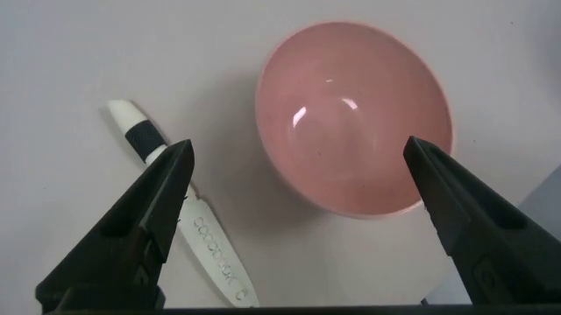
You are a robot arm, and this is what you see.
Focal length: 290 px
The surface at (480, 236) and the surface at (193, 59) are 27 centimetres apart.
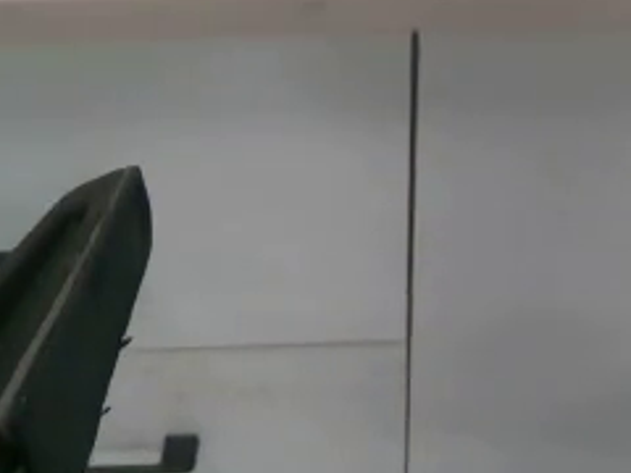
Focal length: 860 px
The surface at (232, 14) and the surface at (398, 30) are 6 centimetres apart.
